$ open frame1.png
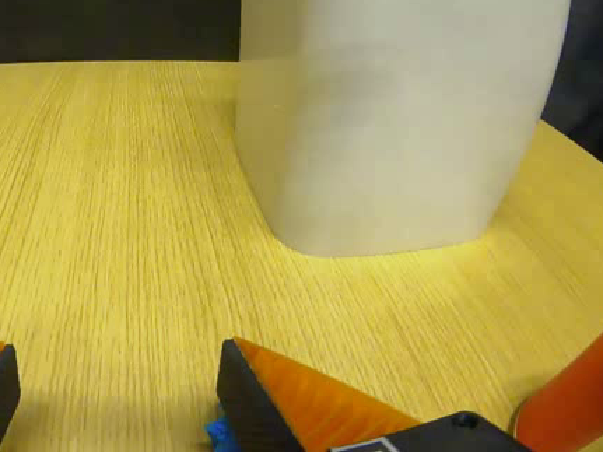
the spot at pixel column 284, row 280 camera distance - 24cm.
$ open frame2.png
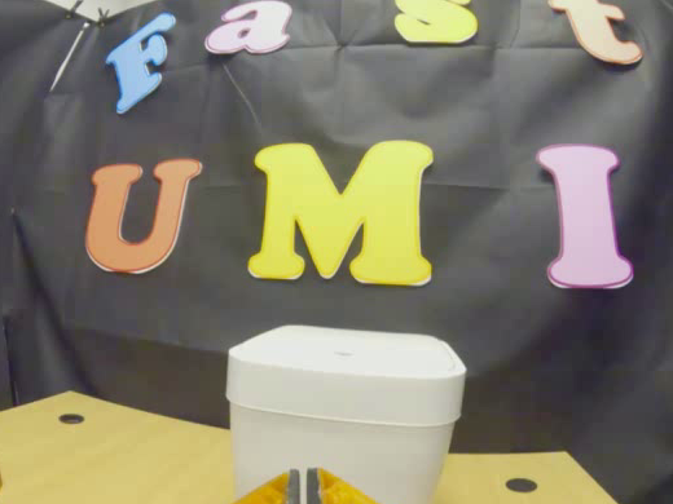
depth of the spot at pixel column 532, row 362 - 65cm.
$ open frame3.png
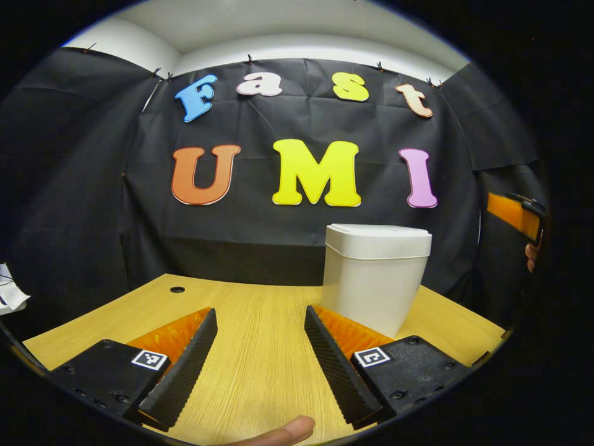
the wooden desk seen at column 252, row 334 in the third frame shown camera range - 36cm.
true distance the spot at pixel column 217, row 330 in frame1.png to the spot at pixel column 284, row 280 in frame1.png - 5cm.
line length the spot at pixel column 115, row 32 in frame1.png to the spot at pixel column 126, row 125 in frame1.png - 23cm.
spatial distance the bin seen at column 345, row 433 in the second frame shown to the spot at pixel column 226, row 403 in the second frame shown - 56cm.
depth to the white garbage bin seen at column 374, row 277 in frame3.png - 29cm.
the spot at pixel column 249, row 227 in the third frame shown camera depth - 67cm.
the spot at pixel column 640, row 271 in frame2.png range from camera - 61cm.
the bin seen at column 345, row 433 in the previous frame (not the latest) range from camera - 29cm.
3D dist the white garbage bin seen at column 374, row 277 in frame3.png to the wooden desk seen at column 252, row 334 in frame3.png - 28cm.
